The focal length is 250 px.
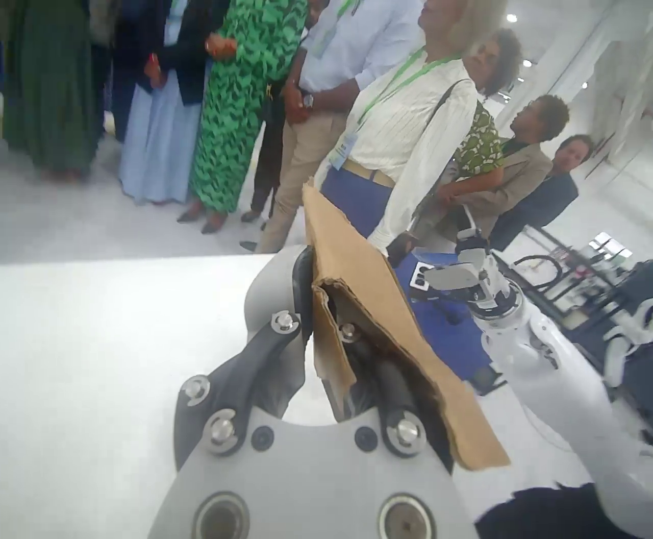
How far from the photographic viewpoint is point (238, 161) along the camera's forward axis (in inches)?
58.28

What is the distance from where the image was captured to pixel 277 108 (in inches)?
51.32

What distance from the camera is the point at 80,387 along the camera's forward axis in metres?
0.318

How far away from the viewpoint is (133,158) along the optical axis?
1.539 metres

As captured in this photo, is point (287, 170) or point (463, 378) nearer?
point (463, 378)

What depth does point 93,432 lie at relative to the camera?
29.1 cm

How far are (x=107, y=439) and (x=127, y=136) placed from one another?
6.080ft

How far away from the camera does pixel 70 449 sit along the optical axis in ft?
0.876

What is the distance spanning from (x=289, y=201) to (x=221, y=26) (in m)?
0.857

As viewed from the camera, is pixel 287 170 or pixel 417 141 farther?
pixel 287 170

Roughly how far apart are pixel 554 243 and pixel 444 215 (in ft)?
2.355

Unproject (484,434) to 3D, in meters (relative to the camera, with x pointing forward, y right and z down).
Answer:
(0.064, 0.046, 0.045)

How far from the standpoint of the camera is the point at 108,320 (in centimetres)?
40.1

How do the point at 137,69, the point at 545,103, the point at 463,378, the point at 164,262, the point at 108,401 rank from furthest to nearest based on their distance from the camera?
the point at 137,69, the point at 545,103, the point at 463,378, the point at 164,262, the point at 108,401

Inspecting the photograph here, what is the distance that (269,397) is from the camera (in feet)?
0.251

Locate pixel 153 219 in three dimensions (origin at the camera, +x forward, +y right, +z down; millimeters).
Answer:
(1611, -1108, -334)

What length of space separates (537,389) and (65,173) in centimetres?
241.7
